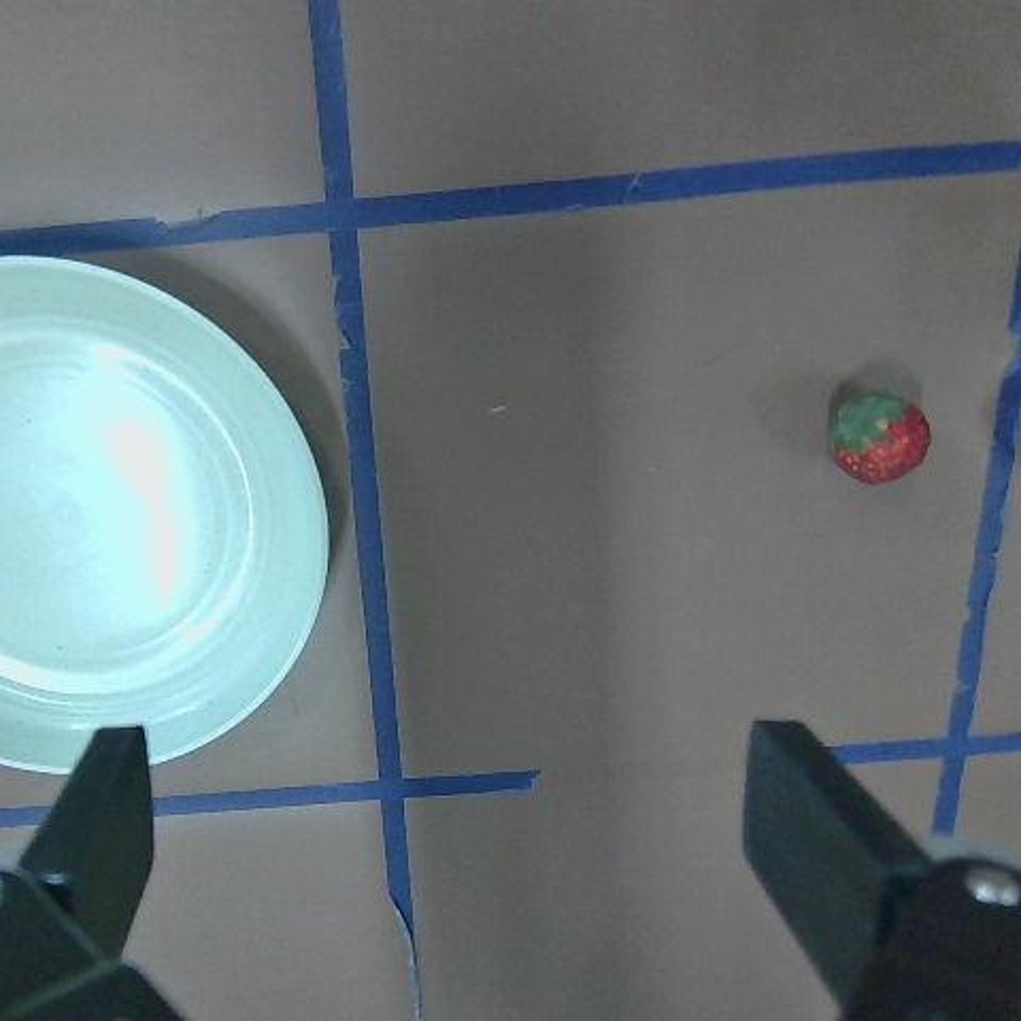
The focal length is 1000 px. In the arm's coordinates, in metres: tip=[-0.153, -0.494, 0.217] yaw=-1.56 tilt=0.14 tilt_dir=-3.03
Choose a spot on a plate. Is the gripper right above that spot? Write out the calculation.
Plate: at (52, 526)
Spot straight below the gripper: (408, 415)
Offset right in the image ≈ -0.133 m
Offset up in the image ≈ -0.039 m
Image right, in the arm's axes = (cos(yaw), sin(yaw)) = (cos(-1.56), sin(-1.56)) = (0.011, -1.000)
Image up, in the arm's axes = (-sin(yaw), cos(yaw)) = (1.000, 0.011)
Move = offset right × image right + offset up × image up = -0.133 × (0.011, -1.000) + (-0.039) × (1.000, 0.011) = (-0.040, 0.133) m
Target = tip + move = (-0.153, -0.494) + (-0.040, 0.133) = (-0.193, -0.361) m
Distance to move = √((-0.040)² + 0.133²) = 0.139 m
Lined up (within 0.02 m)? 0.139 ≥ 0.02, so no
